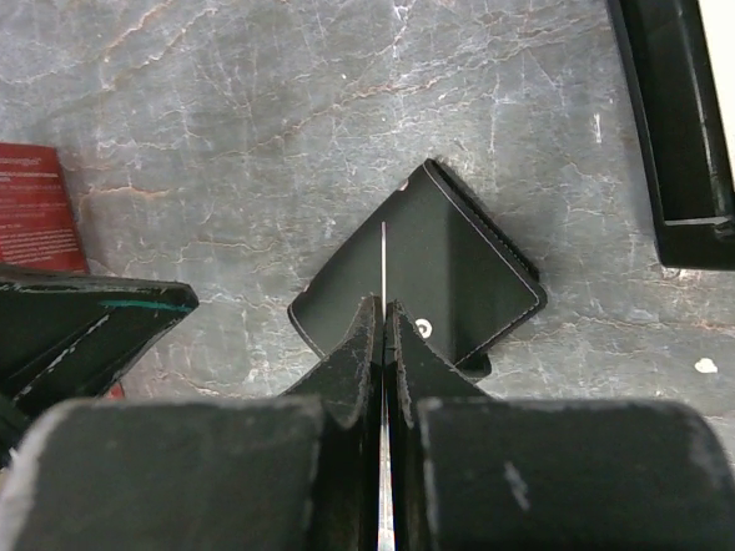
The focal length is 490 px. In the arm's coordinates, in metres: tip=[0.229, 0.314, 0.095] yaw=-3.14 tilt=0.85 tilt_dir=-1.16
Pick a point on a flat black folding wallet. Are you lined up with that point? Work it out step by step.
Flat black folding wallet: at (424, 271)
Spot straight below the gripper: (451, 275)
Error right in the image ≈ -0.012 m
Error up in the image ≈ 0.001 m
Image right, in the arm's axes = (cos(yaw), sin(yaw)) = (cos(-3.14), sin(-3.14)) = (-1.000, -0.002)
Image up, in the arm's axes = (-sin(yaw), cos(yaw)) = (0.002, -1.000)
Move = error right · image right + error up · image up = -0.012 · (-1.000, -0.002) + 0.001 · (0.002, -1.000) = (0.012, -0.001) m
Goal = tip + move = (0.229, 0.314) + (0.012, -0.001) = (0.241, 0.313) m
Length of the move = √(0.012² + (-0.001)²) = 0.012 m
Lined up (within 0.02 m)? 0.012 < 0.02, so yes
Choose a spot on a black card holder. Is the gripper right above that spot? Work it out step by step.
Black card holder: at (674, 140)
Spot straight below the gripper: (451, 275)
Error right in the image ≈ 0.079 m
Error up in the image ≈ 0.052 m
Image right, in the arm's axes = (cos(yaw), sin(yaw)) = (cos(-3.14), sin(-3.14)) = (-1.000, -0.002)
Image up, in the arm's axes = (-sin(yaw), cos(yaw)) = (0.002, -1.000)
Move = error right · image right + error up · image up = 0.079 · (-1.000, -0.002) + 0.052 · (0.002, -1.000) = (-0.079, -0.052) m
Goal = tip + move = (0.229, 0.314) + (-0.079, -0.052) = (0.150, 0.262) m
Length of the move = √((-0.079)² + (-0.052)²) = 0.095 m
Lined up (within 0.02 m)? 0.095 ≥ 0.02, so no
